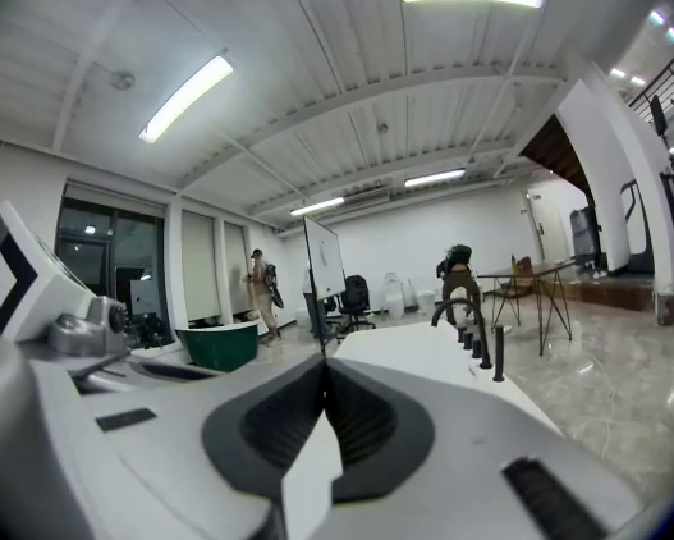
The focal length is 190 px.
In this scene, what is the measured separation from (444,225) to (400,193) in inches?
54.69

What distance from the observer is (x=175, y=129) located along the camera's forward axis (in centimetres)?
149.2

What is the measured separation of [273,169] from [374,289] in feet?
12.026

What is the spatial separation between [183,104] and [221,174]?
1789 mm

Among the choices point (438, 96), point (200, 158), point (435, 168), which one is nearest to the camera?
point (438, 96)

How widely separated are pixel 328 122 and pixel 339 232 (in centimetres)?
330.1

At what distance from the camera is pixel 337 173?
3.430 m

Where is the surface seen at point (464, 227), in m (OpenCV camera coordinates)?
(3.187, -1.022, 4.264)

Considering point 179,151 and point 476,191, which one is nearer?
point 179,151

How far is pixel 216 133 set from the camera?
5.957 feet

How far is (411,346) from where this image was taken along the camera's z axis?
1.111m

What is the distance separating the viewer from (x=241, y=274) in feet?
13.545

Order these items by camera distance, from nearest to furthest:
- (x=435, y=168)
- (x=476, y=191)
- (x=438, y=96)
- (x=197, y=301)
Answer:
(x=438, y=96) < (x=197, y=301) < (x=435, y=168) < (x=476, y=191)

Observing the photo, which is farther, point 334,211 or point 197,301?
point 334,211

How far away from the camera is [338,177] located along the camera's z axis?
140.24 inches

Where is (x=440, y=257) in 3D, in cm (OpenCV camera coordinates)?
(256.2, -27.7, 447.6)

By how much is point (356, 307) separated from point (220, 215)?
134.56 inches

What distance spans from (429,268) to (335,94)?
415.8 cm

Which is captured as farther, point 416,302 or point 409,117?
point 416,302

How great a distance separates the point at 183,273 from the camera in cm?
275.5

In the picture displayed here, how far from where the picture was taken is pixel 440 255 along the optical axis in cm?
447.4

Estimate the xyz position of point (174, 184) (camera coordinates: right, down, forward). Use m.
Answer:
(-2.618, -1.351, 2.342)

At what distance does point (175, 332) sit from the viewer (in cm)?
201.0
